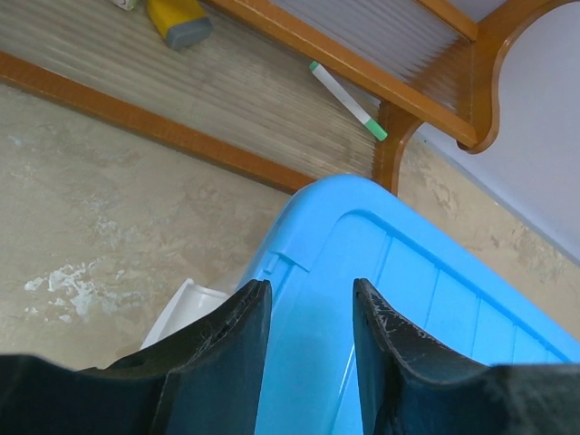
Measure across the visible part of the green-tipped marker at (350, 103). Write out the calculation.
Actual span ≈ 12.3 cm
Endpoints: (311, 63), (384, 138)
Apparent span = sqrt((384 - 311)^2 + (138 - 63)^2) = 105 px
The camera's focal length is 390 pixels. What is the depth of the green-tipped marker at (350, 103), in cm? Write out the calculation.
Depth = focal length * actual span / apparent span = 390 * 12.3 / 105 = 45.7 cm
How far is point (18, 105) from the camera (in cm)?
29.3
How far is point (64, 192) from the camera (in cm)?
29.8
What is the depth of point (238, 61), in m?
0.414
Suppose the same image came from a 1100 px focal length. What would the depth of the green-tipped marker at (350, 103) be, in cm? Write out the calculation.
Depth = focal length * actual span / apparent span = 1100 * 12.3 / 105 = 128.9 cm
